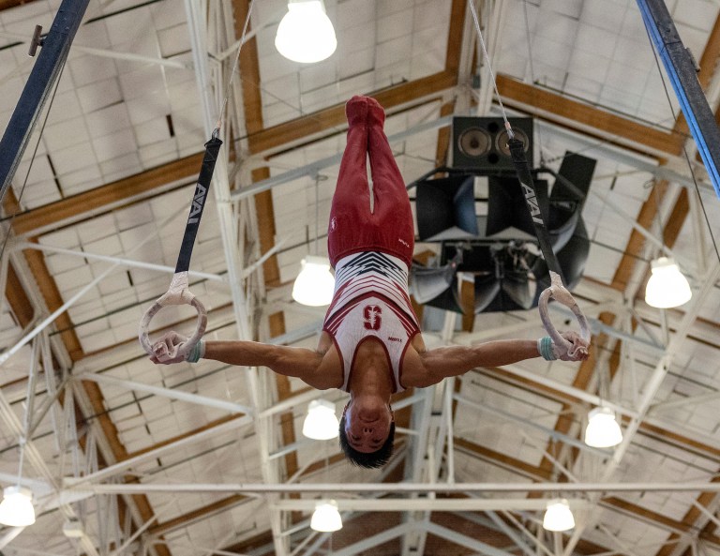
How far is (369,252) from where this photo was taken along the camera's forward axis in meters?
4.10

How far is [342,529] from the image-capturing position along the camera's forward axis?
645 inches

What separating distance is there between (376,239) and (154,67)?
4.13m

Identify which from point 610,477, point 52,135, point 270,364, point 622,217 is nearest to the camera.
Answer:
point 270,364

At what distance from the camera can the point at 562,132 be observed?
8.45 meters

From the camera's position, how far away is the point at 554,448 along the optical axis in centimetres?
1388

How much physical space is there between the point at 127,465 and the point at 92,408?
1258 millimetres

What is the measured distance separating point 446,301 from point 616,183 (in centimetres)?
259

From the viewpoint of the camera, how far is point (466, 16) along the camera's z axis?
8.50 meters

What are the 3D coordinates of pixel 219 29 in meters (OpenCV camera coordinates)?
(-1.09, -1.94, 6.93)

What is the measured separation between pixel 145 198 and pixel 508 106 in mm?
3757

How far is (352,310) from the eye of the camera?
3.84 meters

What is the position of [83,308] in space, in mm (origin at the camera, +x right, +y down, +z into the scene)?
(-2921, 317, 9406)

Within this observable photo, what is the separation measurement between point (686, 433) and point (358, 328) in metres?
9.24

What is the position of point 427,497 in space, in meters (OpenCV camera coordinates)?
(1.06, 3.43, 13.89)

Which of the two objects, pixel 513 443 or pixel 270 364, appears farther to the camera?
pixel 513 443

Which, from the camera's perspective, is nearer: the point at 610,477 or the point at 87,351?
the point at 87,351

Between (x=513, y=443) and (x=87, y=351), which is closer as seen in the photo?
(x=87, y=351)

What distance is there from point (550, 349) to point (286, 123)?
589cm

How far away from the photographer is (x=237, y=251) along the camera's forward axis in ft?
27.4

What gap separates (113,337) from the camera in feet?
32.6

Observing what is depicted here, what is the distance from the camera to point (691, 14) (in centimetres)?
759

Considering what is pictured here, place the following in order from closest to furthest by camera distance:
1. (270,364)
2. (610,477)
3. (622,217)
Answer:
(270,364) → (622,217) → (610,477)
